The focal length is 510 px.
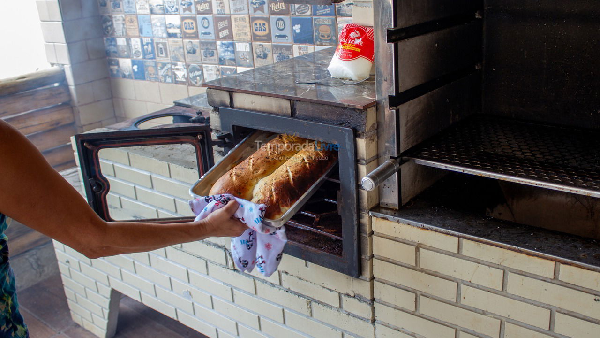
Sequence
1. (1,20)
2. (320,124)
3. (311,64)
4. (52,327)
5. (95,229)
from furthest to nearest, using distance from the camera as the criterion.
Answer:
(1,20) > (52,327) > (311,64) > (320,124) > (95,229)

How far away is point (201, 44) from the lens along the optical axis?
326 cm

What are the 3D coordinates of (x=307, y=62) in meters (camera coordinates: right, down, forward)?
(0.03, -0.43, 2.07)

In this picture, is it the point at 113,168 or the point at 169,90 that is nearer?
the point at 113,168

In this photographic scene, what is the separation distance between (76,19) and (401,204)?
311cm

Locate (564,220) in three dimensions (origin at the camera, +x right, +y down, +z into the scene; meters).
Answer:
(0.93, 0.18, 1.80)

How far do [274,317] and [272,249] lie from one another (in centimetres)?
58

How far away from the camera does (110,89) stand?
404cm

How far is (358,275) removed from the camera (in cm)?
169

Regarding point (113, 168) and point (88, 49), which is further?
point (88, 49)

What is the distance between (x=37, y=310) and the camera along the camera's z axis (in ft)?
11.1

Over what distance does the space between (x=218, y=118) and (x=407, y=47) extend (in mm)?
753

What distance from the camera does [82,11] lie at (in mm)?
3758

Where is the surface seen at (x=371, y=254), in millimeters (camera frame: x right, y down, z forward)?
(233, 279, 1673)

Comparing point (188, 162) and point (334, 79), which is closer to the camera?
point (334, 79)

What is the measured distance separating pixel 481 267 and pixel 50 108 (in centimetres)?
355

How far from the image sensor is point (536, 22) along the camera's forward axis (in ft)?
5.78

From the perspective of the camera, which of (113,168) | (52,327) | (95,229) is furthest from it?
(52,327)

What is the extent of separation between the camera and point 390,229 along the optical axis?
5.24ft

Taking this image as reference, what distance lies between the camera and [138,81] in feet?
12.4

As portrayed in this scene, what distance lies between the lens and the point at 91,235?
1293 millimetres

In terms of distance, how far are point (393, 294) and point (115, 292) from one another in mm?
1835

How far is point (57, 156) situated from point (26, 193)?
316 cm
